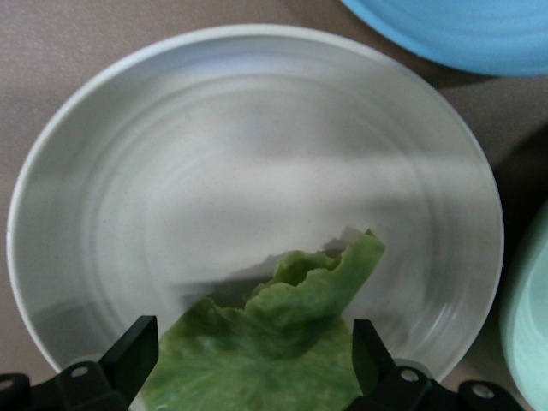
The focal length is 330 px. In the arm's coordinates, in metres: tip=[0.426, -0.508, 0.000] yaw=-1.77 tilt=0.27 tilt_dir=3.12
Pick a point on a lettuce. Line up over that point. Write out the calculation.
Lettuce: pixel (275, 342)
Spot straight below the gripper: (255, 334)
Gap right in the picture: about 0.009 m
Gap up in the picture: about 0.007 m, after correcting for the viewing angle (in raw pixels, the point is below the landing spot)
Picture right, in the arm's axes = (cos(yaw), sin(yaw)) = (cos(-1.77), sin(-1.77)) = (-0.198, -0.980)
Picture up, in the arm's axes = (-sin(yaw), cos(yaw)) = (0.980, -0.198)
Move = gap right * picture right + gap up * picture up = 0.009 * (-0.198, -0.980) + 0.007 * (0.980, -0.198) = (0.005, -0.010) m
Target = tip + move = (0.426, -0.508) + (0.005, -0.010) = (0.431, -0.518) m
Distance to move = sqrt(0.005^2 + (-0.010)^2) = 0.011 m
Already lined up (within 0.02 m)? 0.011 < 0.02, so yes
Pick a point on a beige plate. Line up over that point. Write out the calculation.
Beige plate: pixel (214, 153)
Spot straight below the gripper: (255, 334)
Gap right in the picture: about -0.012 m
Gap up in the picture: about 0.091 m
Picture right, in the arm's axes = (cos(yaw), sin(yaw)) = (cos(-1.77), sin(-1.77)) = (-0.198, -0.980)
Picture up, in the arm's axes = (-sin(yaw), cos(yaw)) = (0.980, -0.198)
Move = gap right * picture right + gap up * picture up = -0.012 * (-0.198, -0.980) + 0.091 * (0.980, -0.198) = (0.092, -0.006) m
Target = tip + move = (0.426, -0.508) + (0.092, -0.006) = (0.518, -0.514) m
Distance to move = sqrt(0.092^2 + (-0.006)^2) = 0.092 m
Already lined up (within 0.02 m)? 0.092 >= 0.02, so no
